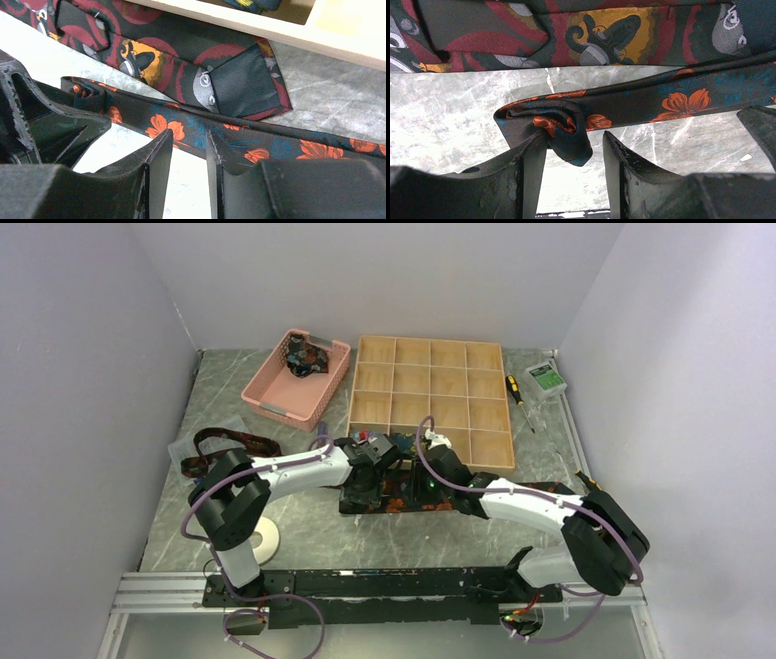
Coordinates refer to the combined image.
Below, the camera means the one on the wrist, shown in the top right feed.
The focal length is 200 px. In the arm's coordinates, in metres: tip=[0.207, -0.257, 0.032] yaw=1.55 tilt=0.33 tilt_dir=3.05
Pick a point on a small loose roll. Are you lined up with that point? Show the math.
Small loose roll: pixel (560, 123)
Going straight down, the gripper lands at: (574, 133)
Offset right in the picture ≈ -0.009 m
Offset up in the picture ≈ 0.013 m
Picture right, in the arm's axes = (cos(yaw), sin(yaw)) = (cos(1.55), sin(1.55)) = (0.021, 1.000)
Picture up, in the arm's axes = (-sin(yaw), cos(yaw)) = (-1.000, 0.021)
Move = offset right · picture right + offset up · picture up = -0.009 · (0.021, 1.000) + 0.013 · (-1.000, 0.021) = (-0.013, -0.009) m
Target = tip + move = (0.207, -0.257) + (-0.013, -0.009) = (0.194, -0.266) m
Length of the move = √((-0.013)² + (-0.009)²) = 0.016 m
Lined up (within 0.02 m)? 0.016 < 0.02, so yes
